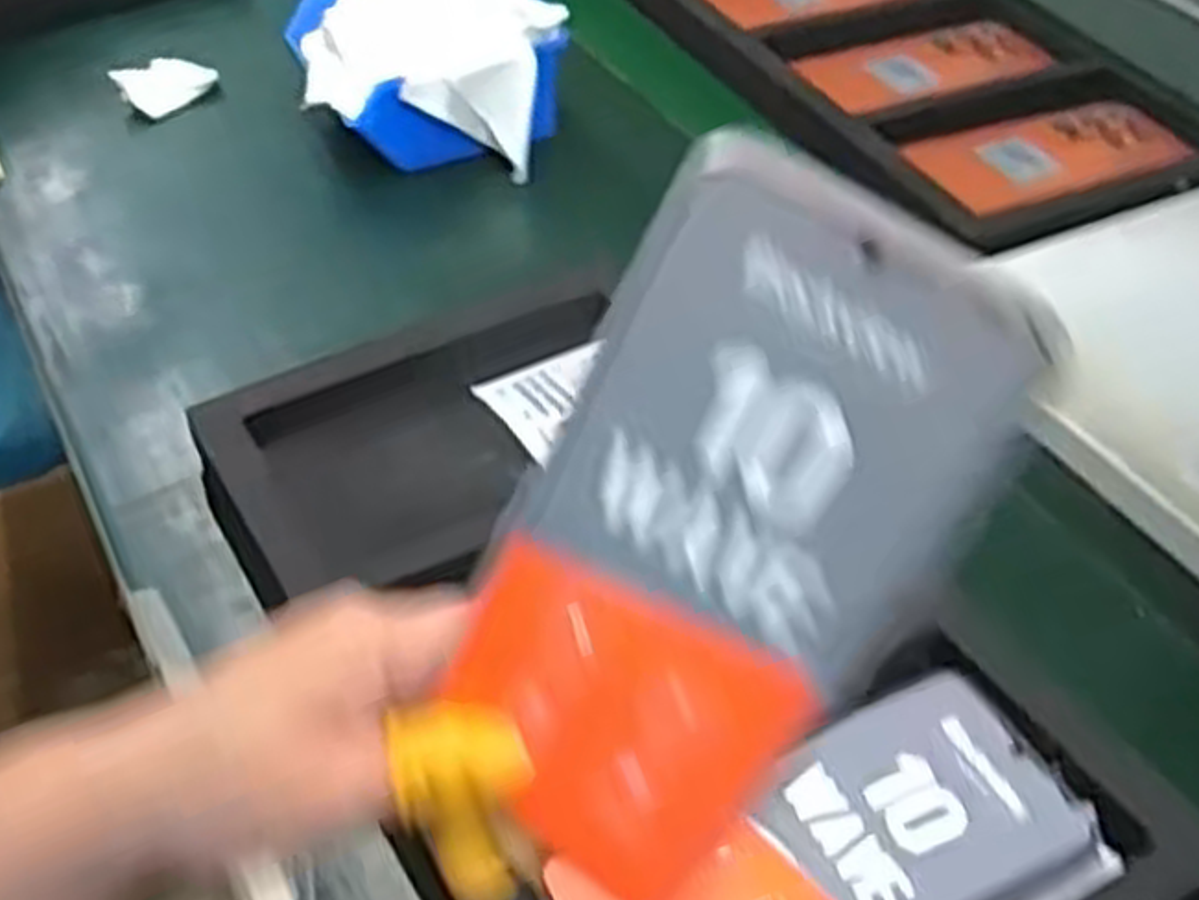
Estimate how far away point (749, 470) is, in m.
0.281
